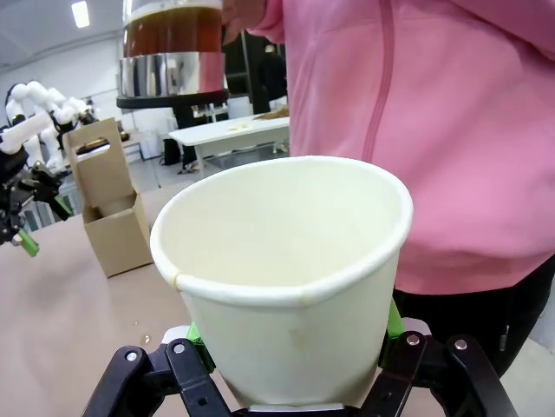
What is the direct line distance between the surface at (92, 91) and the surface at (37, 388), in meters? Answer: 6.280 m
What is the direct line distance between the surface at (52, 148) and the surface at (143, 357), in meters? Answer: 3.018 m
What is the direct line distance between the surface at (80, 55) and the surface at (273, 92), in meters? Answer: 3.901 m
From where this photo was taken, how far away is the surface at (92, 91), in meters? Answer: 4.962 m
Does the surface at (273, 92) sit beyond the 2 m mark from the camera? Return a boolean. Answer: true
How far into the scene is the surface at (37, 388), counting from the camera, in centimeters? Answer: 23.1 cm
